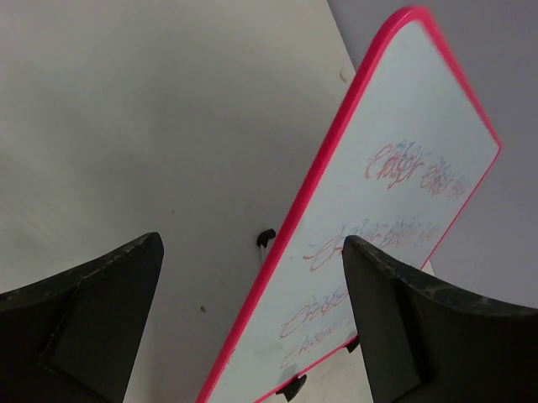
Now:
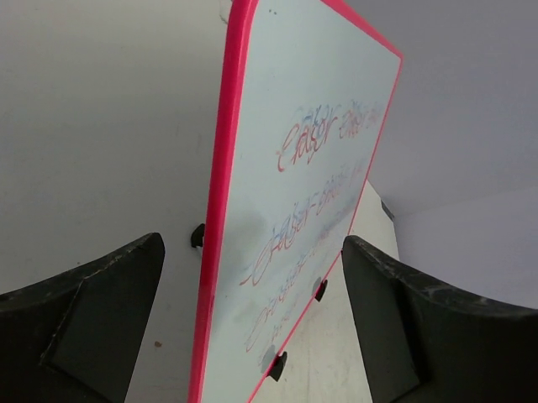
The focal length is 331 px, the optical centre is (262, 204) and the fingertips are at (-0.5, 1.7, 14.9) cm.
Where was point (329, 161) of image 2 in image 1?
[404, 201]
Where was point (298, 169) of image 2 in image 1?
[379, 187]
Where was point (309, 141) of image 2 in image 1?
[395, 168]
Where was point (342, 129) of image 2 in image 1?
[425, 179]
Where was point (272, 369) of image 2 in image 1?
[287, 386]
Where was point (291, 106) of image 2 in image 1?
[392, 127]
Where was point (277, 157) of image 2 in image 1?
[368, 163]
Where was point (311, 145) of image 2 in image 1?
[395, 173]
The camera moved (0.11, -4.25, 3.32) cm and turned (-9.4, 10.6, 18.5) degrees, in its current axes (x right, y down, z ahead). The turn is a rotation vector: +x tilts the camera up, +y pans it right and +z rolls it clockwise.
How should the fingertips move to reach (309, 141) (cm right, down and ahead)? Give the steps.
Match in image 1: (395, 168)
Lens distortion: small
Corrected for the turn = (395, 168) rotated by (9.4, -10.6, -18.5) degrees = (306, 85)
Disparity in y = 85 − 141 = -56 px
Pixels from centre = 85 − 204 = -119 px
Depth = (focal length × move down − pixels from centre × move ahead) ÷ disparity = (331 × (-4.25) − (-119) × 3.32) ÷ (-56) = (-1406.75 − (-395.08)) ÷ (-56) = -1011.67 ÷ (-56) = 18.1 cm
Right of the camera = (x − centre x) × depth ÷ focal length = (309 − 262) × 18.1 ÷ 331 = 2.6 cm
Down from the camera = (y − centre y) × depth ÷ focal length = (141 − 204) × 18.1 ÷ 331 = -3.4 cm
From the fingertips = (right, down, depth) − fingertips = (2.6, -3.4, 18.1) − (-0.5, 1.7, 14.9) = (3.1, -5.1, 3.2) cm
Between the fingers? no
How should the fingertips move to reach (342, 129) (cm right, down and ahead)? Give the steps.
Match in image 1: (425, 179)
Lens distortion: small
Corrected for the turn = (425, 179) rotated by (9.4, -10.6, -18.5) degrees = (336, 88)
Disparity in y = 88 − 129 = -41 px
Pixels from centre = 88 − 204 = -116 px
Depth = (focal length × move down − pixels from centre × move ahead) ÷ disparity = (331 × (-4.25) − (-116) × 3.32) ÷ (-41) = (-1406.75 − (-385.12)) ÷ (-41) = -1021.63 ÷ (-41) = 24.9 cm
Right of the camera = (x − centre x) × depth ÷ focal length = (342 − 262) × 24.9 ÷ 331 = 6.0 cm
Down from the camera = (y − centre y) × depth ÷ focal length = (129 − 204) × 24.9 ÷ 331 = -5.6 cm
From the fingertips = (right, down, depth) − fingertips = (6.0, -5.6, 24.9) − (-0.5, 1.7, 14.9) = (6.5, -7.3, 10.0) cm
Between the fingers? no
